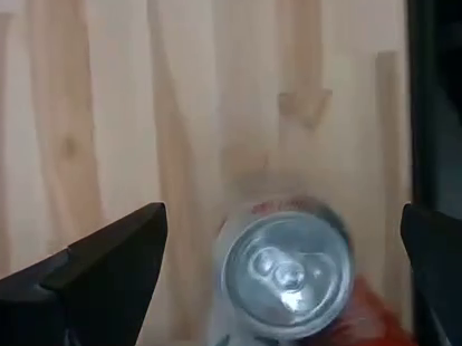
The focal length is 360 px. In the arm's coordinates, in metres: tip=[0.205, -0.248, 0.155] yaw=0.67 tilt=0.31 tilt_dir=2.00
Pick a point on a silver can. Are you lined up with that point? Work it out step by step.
Silver can: pixel (284, 250)
Going straight down, the gripper lands at: (250, 171)
Gap right in the image ≈ 0.006 m
Gap up in the image ≈ -0.023 m
Image right, in the arm's axes = (cos(yaw), sin(yaw)) = (cos(0.67), sin(0.67)) = (0.784, 0.621)
Image up, in the arm's axes = (-sin(yaw), cos(yaw)) = (-0.621, 0.784)
Move = gap right × image right + gap up × image up = 0.006 × (0.784, 0.621) + (-0.023) × (-0.621, 0.784) = (0.019, -0.014) m
Goal = tip + move = (0.205, -0.248) + (0.019, -0.014) = (0.224, -0.262) m
Distance to move = √(0.019² + (-0.014)²) = 0.024 m
Lined up (within 0.02 m)? 0.024 ≥ 0.02, so no
